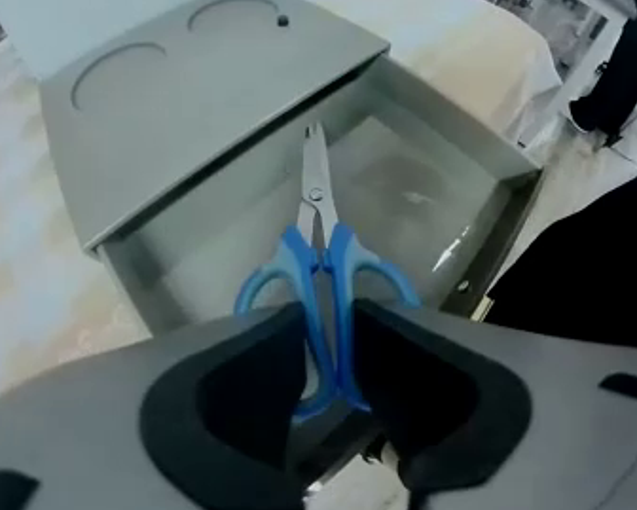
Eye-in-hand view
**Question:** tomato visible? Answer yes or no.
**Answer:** no

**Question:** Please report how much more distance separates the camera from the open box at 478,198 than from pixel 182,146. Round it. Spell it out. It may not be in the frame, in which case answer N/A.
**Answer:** five centimetres

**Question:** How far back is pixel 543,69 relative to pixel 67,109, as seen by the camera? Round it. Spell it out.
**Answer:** thirteen centimetres

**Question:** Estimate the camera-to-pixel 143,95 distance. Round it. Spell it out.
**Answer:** sixteen centimetres

